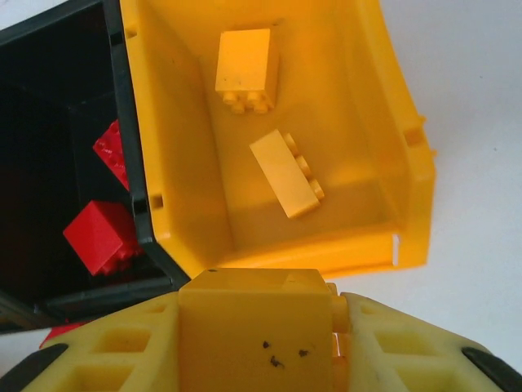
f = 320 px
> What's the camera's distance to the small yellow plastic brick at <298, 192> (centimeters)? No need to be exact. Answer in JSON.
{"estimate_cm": 18}
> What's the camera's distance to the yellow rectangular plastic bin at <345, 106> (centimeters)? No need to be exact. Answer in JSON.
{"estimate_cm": 21}
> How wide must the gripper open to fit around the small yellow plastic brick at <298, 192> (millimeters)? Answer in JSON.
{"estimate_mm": 24}
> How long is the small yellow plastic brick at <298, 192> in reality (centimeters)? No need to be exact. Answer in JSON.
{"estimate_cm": 5}
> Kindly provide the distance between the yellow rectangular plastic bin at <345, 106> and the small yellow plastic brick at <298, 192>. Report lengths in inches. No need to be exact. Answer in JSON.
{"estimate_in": 3}
